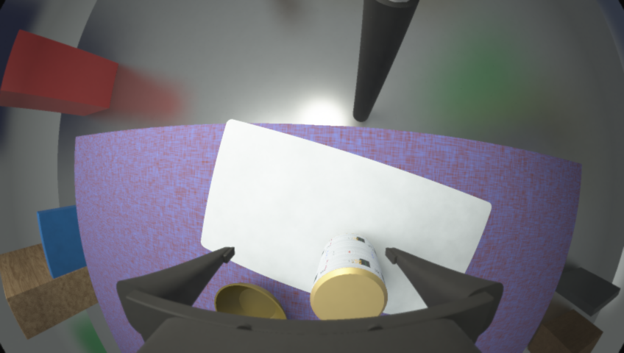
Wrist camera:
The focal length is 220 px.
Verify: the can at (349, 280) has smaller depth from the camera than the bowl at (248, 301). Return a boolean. true
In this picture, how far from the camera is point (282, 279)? approx. 11.9 in
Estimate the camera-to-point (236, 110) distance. approx. 49.7 in
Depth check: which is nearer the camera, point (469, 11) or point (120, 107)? point (469, 11)
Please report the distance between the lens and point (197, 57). approx. 51.0 in
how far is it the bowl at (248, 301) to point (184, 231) approx. 6.4 in
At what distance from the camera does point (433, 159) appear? approx. 10.3 in
